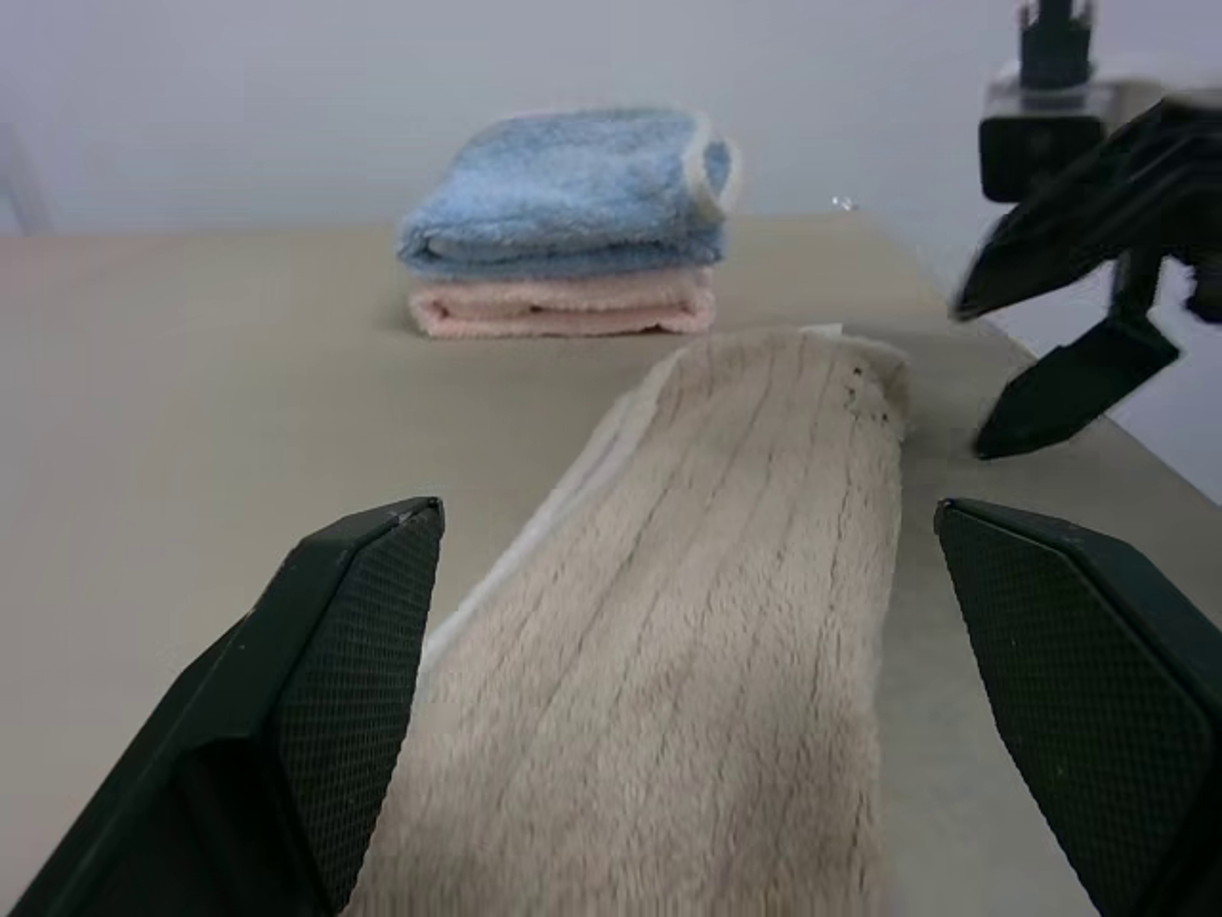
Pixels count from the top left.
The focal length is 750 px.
**What size is the blue towel near (621, 190) along its longest edge?**
About 14.8 centimetres

**Tell me how wide the pink towel near (673, 300) is.**
About 2.8 centimetres

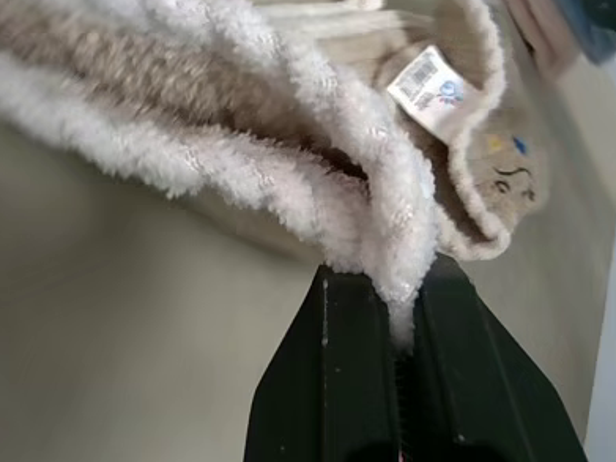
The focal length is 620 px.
**Tell me how wide the white barcode label near (429, 90) is.**
About 3.1 centimetres

